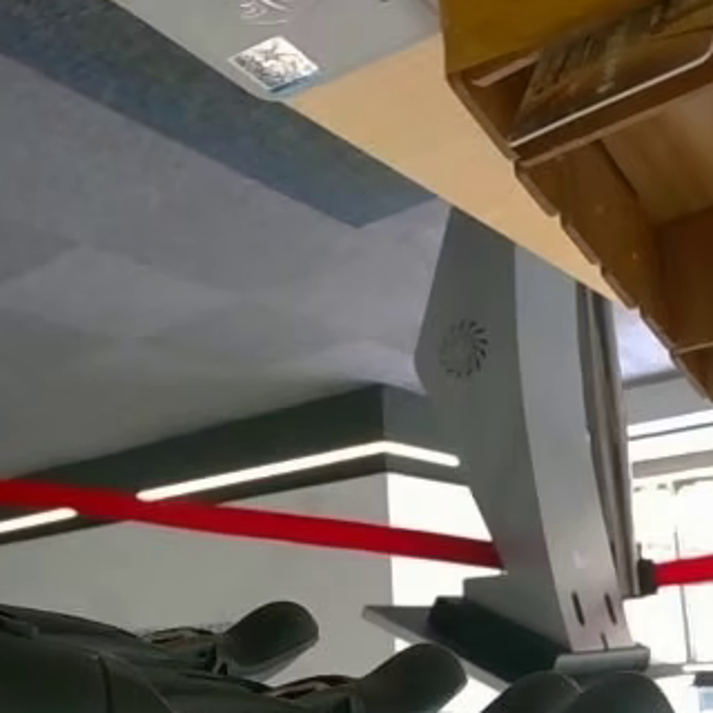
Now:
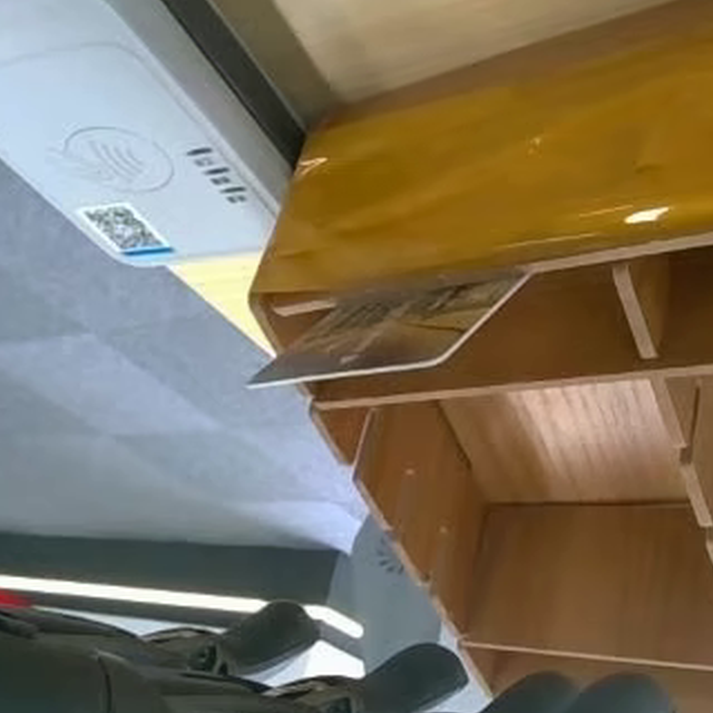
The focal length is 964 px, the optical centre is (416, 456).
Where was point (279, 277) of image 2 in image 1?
[470, 50]
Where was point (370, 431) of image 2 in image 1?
[564, 178]
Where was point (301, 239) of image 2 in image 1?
[477, 9]
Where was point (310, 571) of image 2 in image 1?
[361, 412]
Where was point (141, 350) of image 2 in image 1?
[138, 246]
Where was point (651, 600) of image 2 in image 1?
out of view
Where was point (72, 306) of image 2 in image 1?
[58, 222]
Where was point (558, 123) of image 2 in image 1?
out of view
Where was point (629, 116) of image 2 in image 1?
out of view
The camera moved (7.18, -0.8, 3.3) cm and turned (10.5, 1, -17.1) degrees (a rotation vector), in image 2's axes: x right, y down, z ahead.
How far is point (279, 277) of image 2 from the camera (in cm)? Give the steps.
Match in image 1: (470, 50)
Lens distortion: small
Corrected for the turn = (470, 50) rotated by (-10.5, -1, 17.1) degrees = (536, 272)
Disparity in x = 536 - 279 = 257 px
Pixels from centre = 536 - 416 = 120 px
Depth = (focal length * move right - pixels from centre * move ahead) / disparity = (964 * 7.18 - 120 * 3.3) / 257 = (6921.52 - 396) / 257 = 6525.52 / 257 = 25.4 cm
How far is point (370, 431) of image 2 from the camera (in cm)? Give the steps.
Match in image 1: (564, 178)
Lens distortion: small
Corrected for the turn = (564, 178) rotated by (-10.5, -1, 17.1) degrees = (590, 411)
Disparity in x = 590 - 370 = 220 px
Pixels from centre = 590 - 416 = 174 px
Depth = (focal length * move right - pixels from centre * move ahead) / disparity = (964 * 7.18 - 174 * 3.3) / 220 = (6921.52 - 574.2) / 220 = 6347.32 / 220 = 28.9 cm
